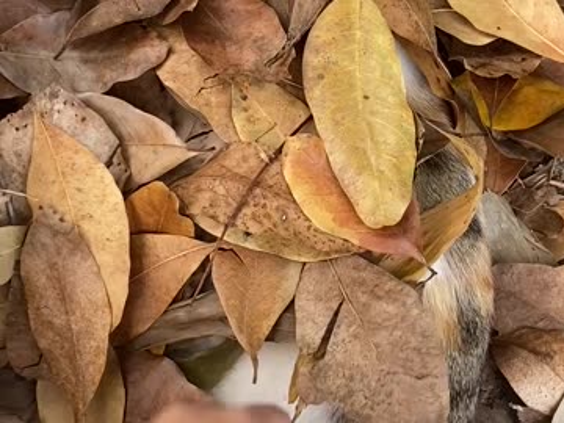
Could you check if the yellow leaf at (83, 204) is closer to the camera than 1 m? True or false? True
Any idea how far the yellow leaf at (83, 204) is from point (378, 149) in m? About 0.150 m, straight-line.
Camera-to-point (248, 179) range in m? I'd estimate 0.849 m.
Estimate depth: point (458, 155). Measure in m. Looks like 0.898 m.
